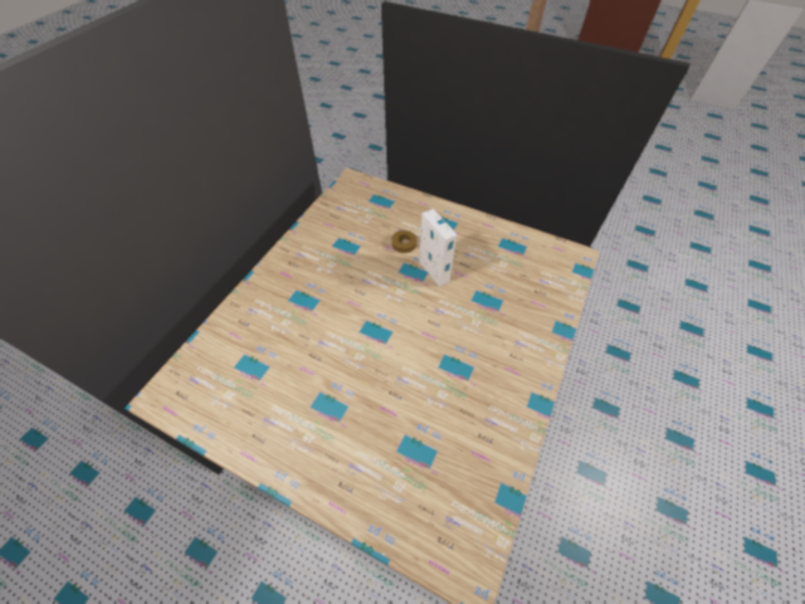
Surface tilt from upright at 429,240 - 0°
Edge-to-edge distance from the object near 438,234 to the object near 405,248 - 0.04 meters
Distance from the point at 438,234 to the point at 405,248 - 0.17 meters
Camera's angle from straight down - 35°
